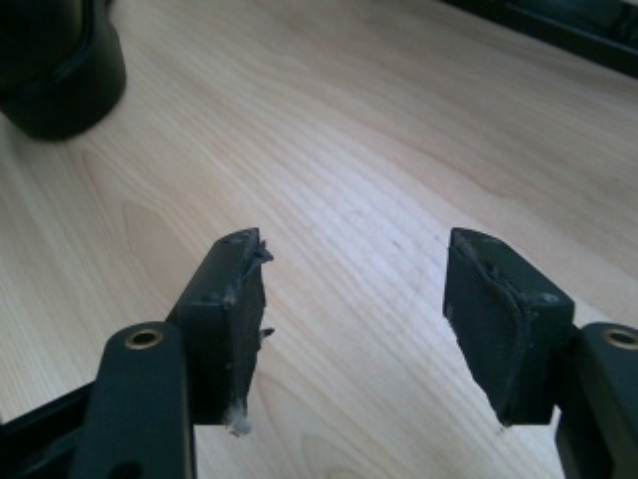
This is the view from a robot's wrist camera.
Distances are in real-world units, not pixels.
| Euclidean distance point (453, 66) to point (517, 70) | 3.2 cm |
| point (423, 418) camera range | 15.7 cm |
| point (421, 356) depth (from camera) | 16.7 cm |
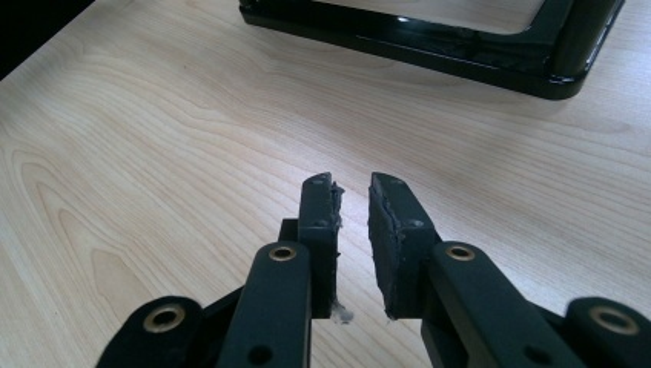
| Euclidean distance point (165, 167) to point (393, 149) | 16.5 cm |
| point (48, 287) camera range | 22.3 cm |
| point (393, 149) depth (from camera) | 19.7 cm |
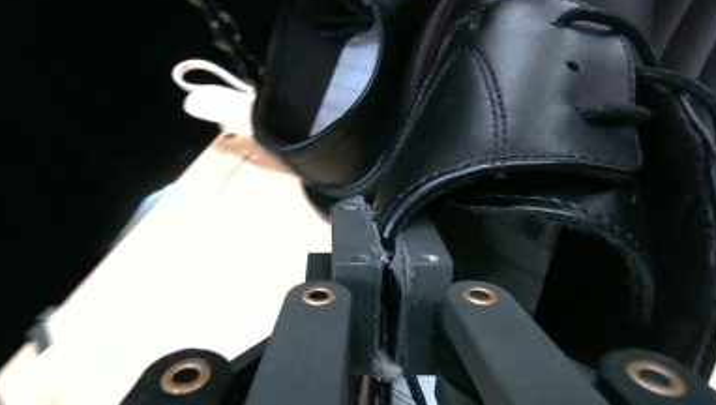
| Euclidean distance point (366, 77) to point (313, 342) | 23.5 cm |
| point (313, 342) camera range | 6.0 cm |
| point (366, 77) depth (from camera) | 27.1 cm |
